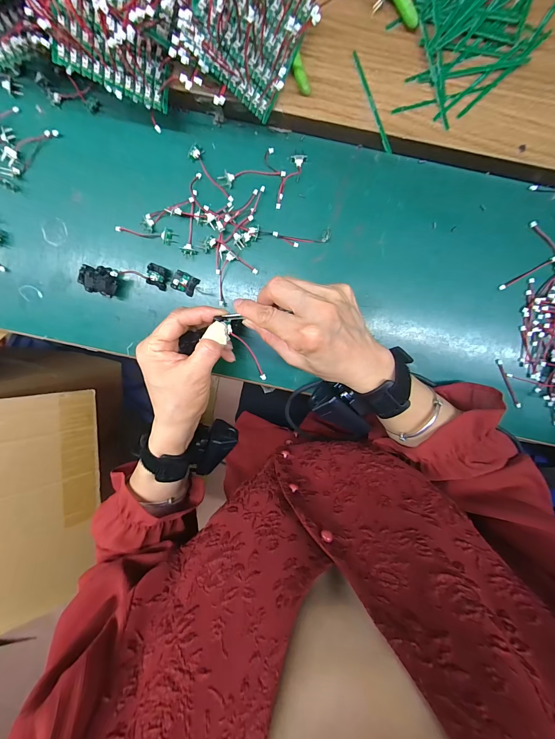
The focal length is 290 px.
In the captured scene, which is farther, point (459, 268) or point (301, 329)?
point (459, 268)

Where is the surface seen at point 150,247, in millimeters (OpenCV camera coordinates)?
(-136, -131, 316)

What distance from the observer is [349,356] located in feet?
0.799

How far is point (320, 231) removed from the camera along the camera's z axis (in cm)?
30.3

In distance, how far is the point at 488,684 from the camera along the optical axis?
0.477 ft

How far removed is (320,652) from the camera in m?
0.170

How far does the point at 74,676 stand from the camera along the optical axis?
0.575 ft

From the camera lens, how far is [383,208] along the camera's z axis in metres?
0.299

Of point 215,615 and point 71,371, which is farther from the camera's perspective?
point 71,371

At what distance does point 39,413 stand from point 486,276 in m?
0.588

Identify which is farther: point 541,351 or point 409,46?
point 541,351

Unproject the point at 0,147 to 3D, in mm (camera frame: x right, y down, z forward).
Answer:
(-283, -227, 301)

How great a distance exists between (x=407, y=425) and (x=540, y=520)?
0.128 m

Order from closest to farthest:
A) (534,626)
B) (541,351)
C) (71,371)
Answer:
(534,626) < (541,351) < (71,371)

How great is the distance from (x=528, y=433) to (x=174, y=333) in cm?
40.0

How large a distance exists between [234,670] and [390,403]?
21.2 cm

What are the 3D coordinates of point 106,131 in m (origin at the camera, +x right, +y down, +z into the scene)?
(-0.174, -0.243, 0.299)

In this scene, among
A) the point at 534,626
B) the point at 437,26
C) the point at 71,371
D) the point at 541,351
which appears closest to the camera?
the point at 534,626

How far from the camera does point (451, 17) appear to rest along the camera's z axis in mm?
237

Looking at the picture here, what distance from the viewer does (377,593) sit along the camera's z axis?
190 mm

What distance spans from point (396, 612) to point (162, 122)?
1.471 ft

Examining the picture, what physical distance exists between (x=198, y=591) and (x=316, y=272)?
0.966 feet

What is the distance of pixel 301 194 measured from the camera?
29.7 centimetres
